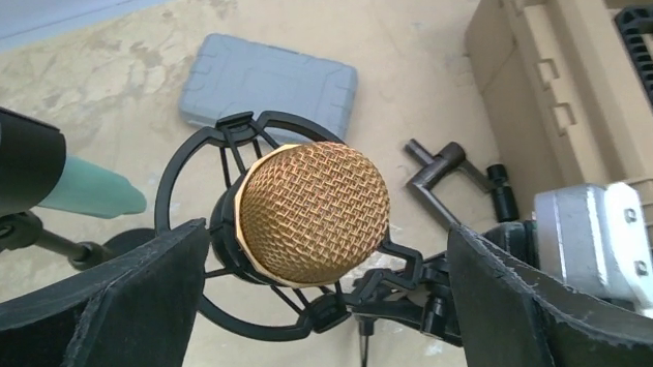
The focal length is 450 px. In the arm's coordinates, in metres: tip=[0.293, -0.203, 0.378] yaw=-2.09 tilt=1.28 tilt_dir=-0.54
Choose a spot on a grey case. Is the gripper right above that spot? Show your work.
Grey case: at (269, 93)
Spot straight below the gripper: (328, 231)
Error right in the image ≈ -0.059 m
Error up in the image ≈ 0.252 m
Image right, in the arm's axes = (cos(yaw), sin(yaw)) = (cos(-2.09), sin(-2.09)) = (-0.496, -0.868)
Image up, in the arm's axes = (-sin(yaw), cos(yaw)) = (0.868, -0.496)
Move = error right × image right + error up × image up = -0.059 × (-0.496, -0.868) + 0.252 × (0.868, -0.496) = (0.248, -0.074) m
Goal = tip + move = (0.293, -0.203) + (0.248, -0.074) = (0.541, -0.277) m
Length of the move = √(0.248² + (-0.074)²) = 0.259 m
Lined up (within 0.02 m)? 0.259 ≥ 0.02, so no
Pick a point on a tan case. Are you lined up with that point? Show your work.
Tan case: at (590, 62)
Spot straight below the gripper: (328, 231)
Error right in the image ≈ 0.238 m
Error up in the image ≈ 0.206 m
Image right, in the arm's axes = (cos(yaw), sin(yaw)) = (cos(-2.09), sin(-2.09)) = (-0.496, -0.868)
Image up, in the arm's axes = (-sin(yaw), cos(yaw)) = (0.868, -0.496)
Move = error right × image right + error up × image up = 0.238 × (-0.496, -0.868) + 0.206 × (0.868, -0.496) = (0.061, -0.309) m
Goal = tip + move = (0.293, -0.203) + (0.061, -0.309) = (0.354, -0.512) m
Length of the move = √(0.061² + (-0.309)²) = 0.315 m
Lined up (within 0.02 m)? 0.315 ≥ 0.02, so no
